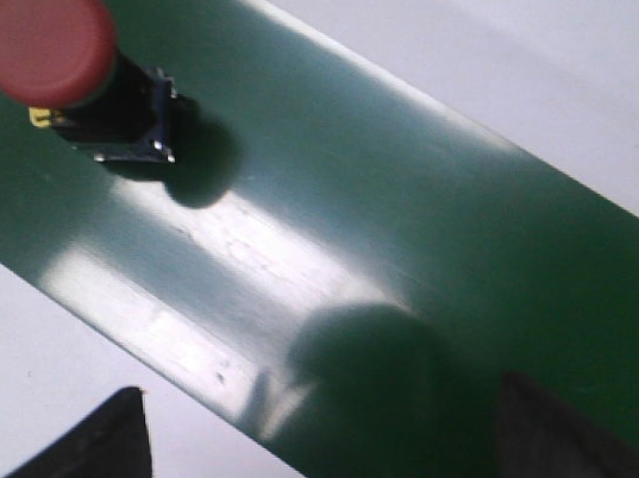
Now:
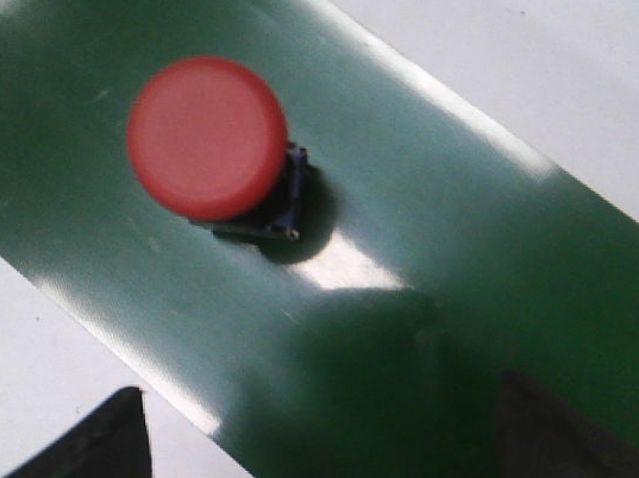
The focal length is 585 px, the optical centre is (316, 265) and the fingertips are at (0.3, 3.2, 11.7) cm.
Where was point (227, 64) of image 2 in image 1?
out of view
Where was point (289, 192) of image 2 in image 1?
[148, 104]
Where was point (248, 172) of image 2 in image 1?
[79, 64]
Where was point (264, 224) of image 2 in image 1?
[134, 138]
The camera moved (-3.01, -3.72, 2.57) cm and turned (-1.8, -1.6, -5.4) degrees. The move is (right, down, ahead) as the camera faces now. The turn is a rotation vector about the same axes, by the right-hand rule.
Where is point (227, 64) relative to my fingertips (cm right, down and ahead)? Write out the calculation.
Match in image 1: out of view, so can't triangulate
Estimated depth ≈ 11.1 cm
Right of the camera = (x - centre x) * depth / focal length = (227 - 316) * 11.1 / 585 = -1.7 cm
Down from the camera = (y - centre y) * depth / focal length = (64 - 265) * 11.1 / 585 = -3.8 cm
From the fingertips = (right, down, depth) - fingertips = (-1.7, -3.8, 11.1) - (0.3, 3.2, 11.7) = (-2.0, -7.0, -0.6) cm
Between the fingers? no
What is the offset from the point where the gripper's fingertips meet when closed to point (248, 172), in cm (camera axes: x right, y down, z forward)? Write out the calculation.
Match in image 1: (79, 64)
Lens distortion: small
Without the rotation = (79, 64) rotated by (1.8, 1.6, 5.4) degrees = (116, 25)
Parallax in y = 25 - 172 = -147 px
Pixels from centre = 25 - 265 = -240 px
Depth = (focal length * move down - pixels from centre * move ahead) / parallax = (585 * (-3.72) - (-240) * 2.57) / (-147) = (-2176.2 - (-616.8)) / (-147) = -1559.4 / (-147) = 10.6 cm
Right of the camera = (x - centre x) * depth / focal length = (248 - 316) * 10.6 / 585 = -1.2 cm
Down from the camera = (y - centre y) * depth / focal length = (172 - 265) * 10.6 / 585 = -1.7 cm
From the fingertips = (right, down, depth) - fingertips = (-1.2, -1.7, 10.6) - (0.3, 3.2, 11.7) = (-1.5, -4.9, -1.1) cm
Between the fingers? no
